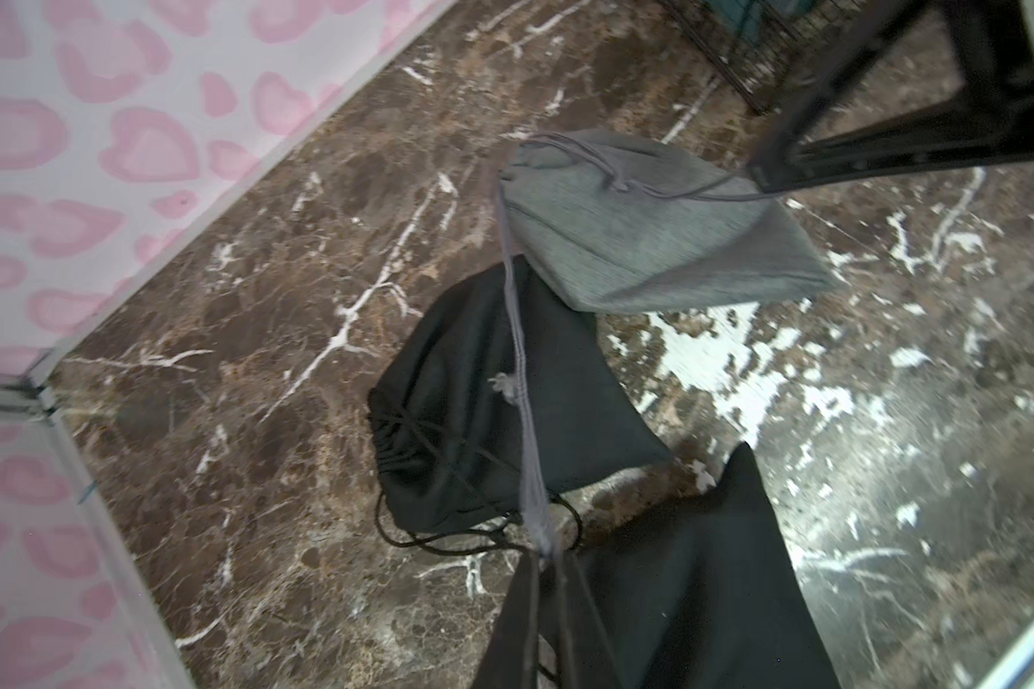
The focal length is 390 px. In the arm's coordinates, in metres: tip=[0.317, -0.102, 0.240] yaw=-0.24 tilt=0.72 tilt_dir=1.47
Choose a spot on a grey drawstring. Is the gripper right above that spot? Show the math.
Grey drawstring: at (513, 339)
Going straight down, the gripper lands at: (577, 493)
Gap right in the picture: about -0.041 m
Gap up in the picture: about 0.097 m
Picture right, in the arm's axes = (cos(yaw), sin(yaw)) = (cos(-0.24), sin(-0.24)) = (0.971, -0.238)
Picture up, in the arm's axes = (-sin(yaw), cos(yaw)) = (0.238, 0.971)
Move = gap right * picture right + gap up * picture up = -0.041 * (0.971, -0.238) + 0.097 * (0.238, 0.971) = (-0.017, 0.104) m
New position = tip + move = (0.317, -0.102) + (-0.017, 0.104) = (0.300, 0.002) m
Length of the move = sqrt((-0.017)^2 + 0.104^2) = 0.105 m
Lined up (within 0.02 m)? 0.105 >= 0.02, so no
